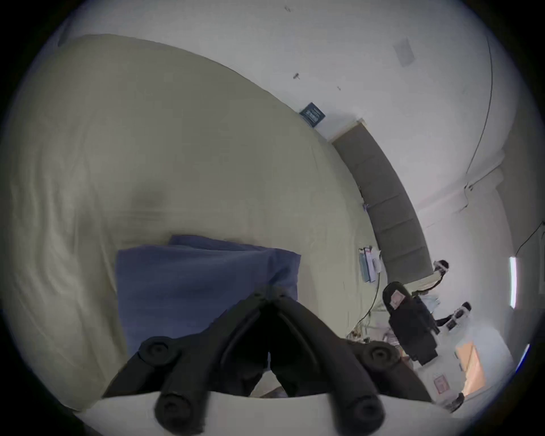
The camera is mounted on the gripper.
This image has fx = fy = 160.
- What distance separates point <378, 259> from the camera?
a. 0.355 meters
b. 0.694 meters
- b.
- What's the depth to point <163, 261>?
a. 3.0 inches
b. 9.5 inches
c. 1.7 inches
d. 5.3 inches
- d.
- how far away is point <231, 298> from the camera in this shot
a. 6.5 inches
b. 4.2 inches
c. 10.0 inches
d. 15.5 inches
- a.
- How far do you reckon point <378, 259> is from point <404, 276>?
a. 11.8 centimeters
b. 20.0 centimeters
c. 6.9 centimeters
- b.
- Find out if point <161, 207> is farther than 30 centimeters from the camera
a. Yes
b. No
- b.
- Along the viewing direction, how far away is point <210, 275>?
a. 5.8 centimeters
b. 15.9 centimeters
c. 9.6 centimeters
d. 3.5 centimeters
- b.
